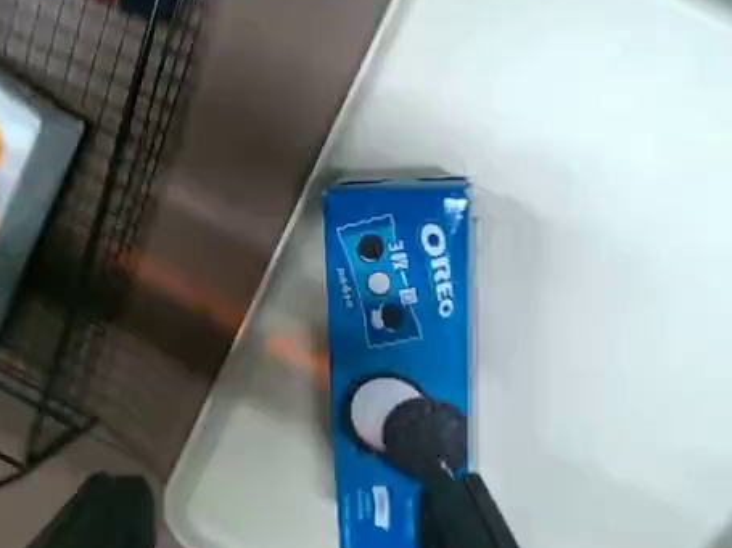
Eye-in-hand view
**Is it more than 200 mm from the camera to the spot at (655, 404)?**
yes

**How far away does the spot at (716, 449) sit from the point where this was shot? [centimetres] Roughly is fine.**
31 cm

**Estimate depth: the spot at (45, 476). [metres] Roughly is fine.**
0.38 m

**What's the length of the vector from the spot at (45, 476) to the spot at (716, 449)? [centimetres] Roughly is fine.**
39 cm

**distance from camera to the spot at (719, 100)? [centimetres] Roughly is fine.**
27 cm

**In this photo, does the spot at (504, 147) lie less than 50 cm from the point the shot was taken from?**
yes

